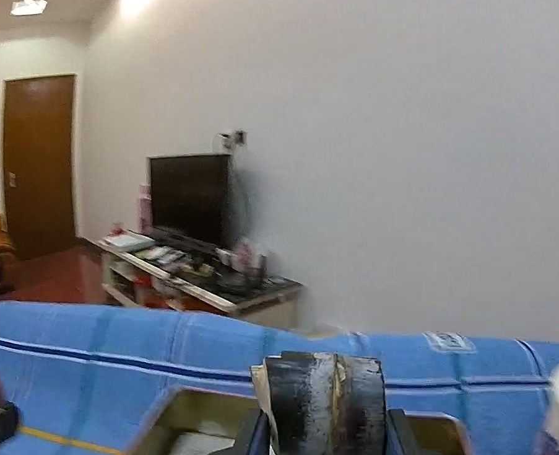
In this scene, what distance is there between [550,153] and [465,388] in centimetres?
95.9

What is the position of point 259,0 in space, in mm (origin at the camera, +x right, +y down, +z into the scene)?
(-134, -1172, 1689)

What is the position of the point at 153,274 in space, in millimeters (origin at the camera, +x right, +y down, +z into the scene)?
(-619, 207, 1786)

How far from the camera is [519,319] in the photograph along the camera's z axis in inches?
38.17

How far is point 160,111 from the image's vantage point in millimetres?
2417

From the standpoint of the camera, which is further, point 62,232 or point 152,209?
point 62,232

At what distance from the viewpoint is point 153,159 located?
216.5 centimetres

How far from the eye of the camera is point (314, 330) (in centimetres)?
158.8

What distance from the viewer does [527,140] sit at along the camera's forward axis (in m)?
0.929

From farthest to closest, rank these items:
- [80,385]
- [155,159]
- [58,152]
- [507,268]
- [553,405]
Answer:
[58,152] → [155,159] → [507,268] → [80,385] → [553,405]

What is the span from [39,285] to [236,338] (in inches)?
133.86

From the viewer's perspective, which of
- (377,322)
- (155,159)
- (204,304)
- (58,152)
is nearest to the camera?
(377,322)

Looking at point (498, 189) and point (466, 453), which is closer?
point (466, 453)

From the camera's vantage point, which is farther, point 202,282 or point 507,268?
point 202,282

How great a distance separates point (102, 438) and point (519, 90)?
123.9cm

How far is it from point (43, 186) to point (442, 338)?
452.7cm

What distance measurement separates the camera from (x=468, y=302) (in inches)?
43.24

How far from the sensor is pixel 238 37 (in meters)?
1.805

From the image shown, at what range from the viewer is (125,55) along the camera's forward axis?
9.450 feet

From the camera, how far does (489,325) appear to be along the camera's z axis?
3.422ft

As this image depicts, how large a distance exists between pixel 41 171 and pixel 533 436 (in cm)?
464.9

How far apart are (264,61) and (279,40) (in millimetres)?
128

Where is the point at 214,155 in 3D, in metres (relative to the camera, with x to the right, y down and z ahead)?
(-0.304, -0.343, 1.757)
